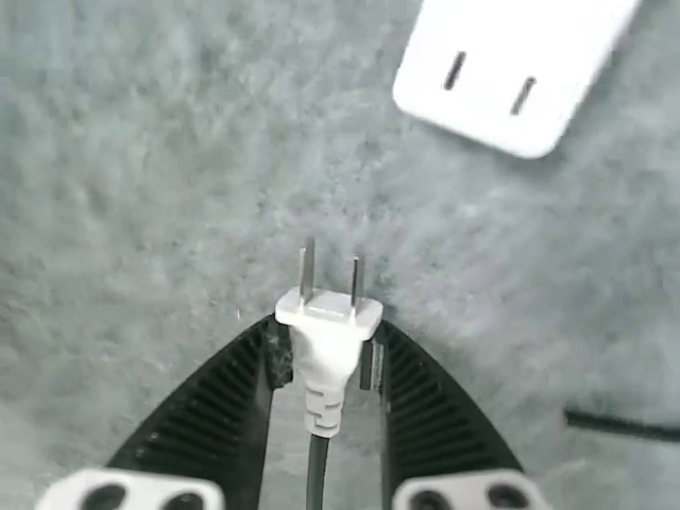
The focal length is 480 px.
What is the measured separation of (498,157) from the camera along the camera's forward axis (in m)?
0.100

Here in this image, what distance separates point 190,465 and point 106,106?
84mm

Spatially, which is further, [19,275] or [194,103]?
[19,275]

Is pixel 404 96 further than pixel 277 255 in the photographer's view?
No

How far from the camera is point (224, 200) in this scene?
4.66 inches

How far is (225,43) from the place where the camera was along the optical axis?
0.102 metres

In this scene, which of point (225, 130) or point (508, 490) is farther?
point (225, 130)

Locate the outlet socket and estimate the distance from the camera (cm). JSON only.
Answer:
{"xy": [509, 69], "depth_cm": 7.8}

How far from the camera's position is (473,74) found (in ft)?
0.261

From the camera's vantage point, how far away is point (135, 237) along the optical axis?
0.128 metres

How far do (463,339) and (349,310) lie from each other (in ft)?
0.104

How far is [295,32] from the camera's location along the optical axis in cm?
9.8

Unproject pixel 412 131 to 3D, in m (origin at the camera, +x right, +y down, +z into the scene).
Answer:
(0.013, -0.026, 0.102)

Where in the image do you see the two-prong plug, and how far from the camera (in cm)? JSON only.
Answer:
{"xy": [327, 324], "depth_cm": 10.8}

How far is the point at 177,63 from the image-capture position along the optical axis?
106 mm

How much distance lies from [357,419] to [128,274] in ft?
0.253

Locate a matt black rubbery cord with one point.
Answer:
[317, 468]

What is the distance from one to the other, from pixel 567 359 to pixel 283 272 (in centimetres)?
7.4

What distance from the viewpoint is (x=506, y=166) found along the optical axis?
0.101 meters

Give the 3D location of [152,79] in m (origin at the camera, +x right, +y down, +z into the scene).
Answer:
(-0.045, -0.040, 0.109)
